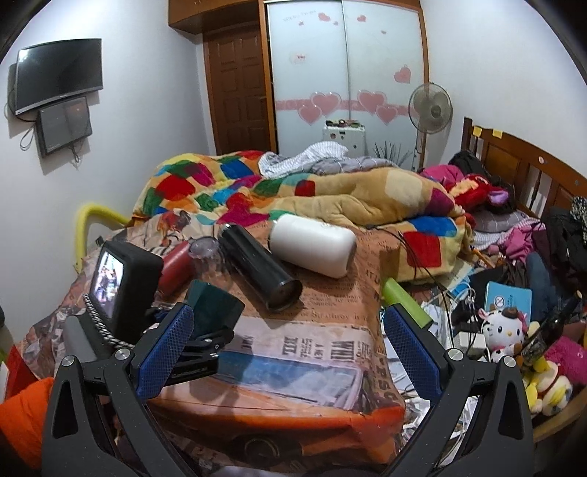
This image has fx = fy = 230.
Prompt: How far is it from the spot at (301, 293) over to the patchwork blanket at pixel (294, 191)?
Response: The real-world distance between the spot at (301, 293) and the patchwork blanket at pixel (294, 191) is approximately 56.0 centimeters.

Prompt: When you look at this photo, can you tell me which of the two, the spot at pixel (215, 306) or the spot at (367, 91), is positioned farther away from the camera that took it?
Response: In this photo, of the spot at pixel (215, 306) and the spot at (367, 91), the more distant one is the spot at (367, 91).

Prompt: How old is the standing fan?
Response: I can't tell its age from the photo.

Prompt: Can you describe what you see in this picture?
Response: I see a cluttered bedroom with a colourful blanket on a bed, several cylindrical objects in front of it, a standing fan, a wardrobe with heart decorations, and black gripper parts in the foreground.

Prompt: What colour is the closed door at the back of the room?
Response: Brown.

